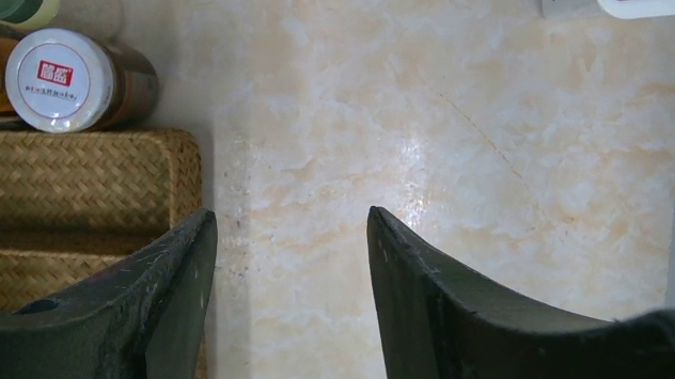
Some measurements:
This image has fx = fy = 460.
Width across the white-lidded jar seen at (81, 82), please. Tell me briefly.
0.056 meters or so.

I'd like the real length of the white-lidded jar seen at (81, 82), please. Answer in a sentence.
That's around 0.101 meters.

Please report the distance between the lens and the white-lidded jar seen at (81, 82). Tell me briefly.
Maybe 0.270 meters.

